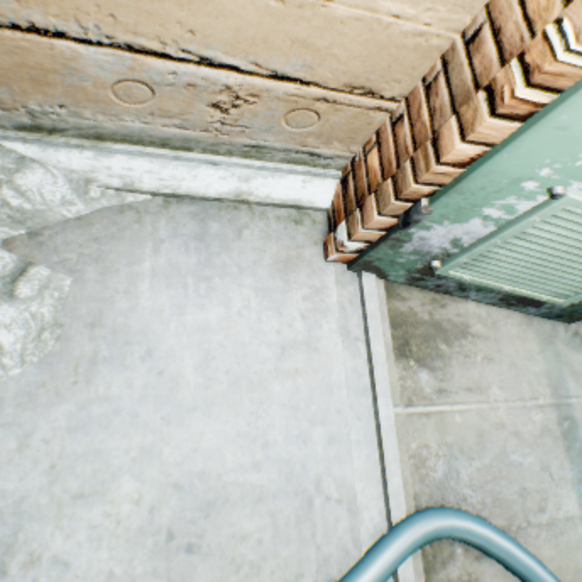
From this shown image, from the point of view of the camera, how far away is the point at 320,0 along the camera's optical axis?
3.88ft

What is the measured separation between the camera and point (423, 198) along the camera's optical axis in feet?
5.11

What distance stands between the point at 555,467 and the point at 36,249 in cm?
202

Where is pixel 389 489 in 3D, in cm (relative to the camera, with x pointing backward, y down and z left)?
(-186, 62, -33)

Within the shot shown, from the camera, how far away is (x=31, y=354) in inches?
64.7

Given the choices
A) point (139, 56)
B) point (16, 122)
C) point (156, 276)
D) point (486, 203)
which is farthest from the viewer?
point (156, 276)

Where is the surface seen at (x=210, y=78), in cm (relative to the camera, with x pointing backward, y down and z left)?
(-144, -59, 22)

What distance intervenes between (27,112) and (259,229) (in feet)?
2.77

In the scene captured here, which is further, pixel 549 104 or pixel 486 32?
pixel 486 32

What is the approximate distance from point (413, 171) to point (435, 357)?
890 mm

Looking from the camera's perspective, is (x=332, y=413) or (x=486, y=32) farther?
(x=332, y=413)

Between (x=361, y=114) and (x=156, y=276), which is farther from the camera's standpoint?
(x=156, y=276)

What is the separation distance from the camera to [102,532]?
1603mm

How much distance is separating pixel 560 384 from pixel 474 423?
48 centimetres

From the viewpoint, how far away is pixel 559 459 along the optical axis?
2.17 meters

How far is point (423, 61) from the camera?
4.63 feet

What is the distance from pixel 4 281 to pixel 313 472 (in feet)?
3.64

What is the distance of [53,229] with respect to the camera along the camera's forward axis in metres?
1.77

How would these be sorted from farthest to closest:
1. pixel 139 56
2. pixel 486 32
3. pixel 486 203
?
pixel 486 203, pixel 139 56, pixel 486 32

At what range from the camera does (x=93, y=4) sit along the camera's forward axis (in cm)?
117

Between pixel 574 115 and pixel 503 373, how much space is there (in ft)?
4.30

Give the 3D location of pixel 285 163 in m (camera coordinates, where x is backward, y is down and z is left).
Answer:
(-1.92, -0.47, 0.02)

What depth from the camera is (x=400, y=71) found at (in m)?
1.45
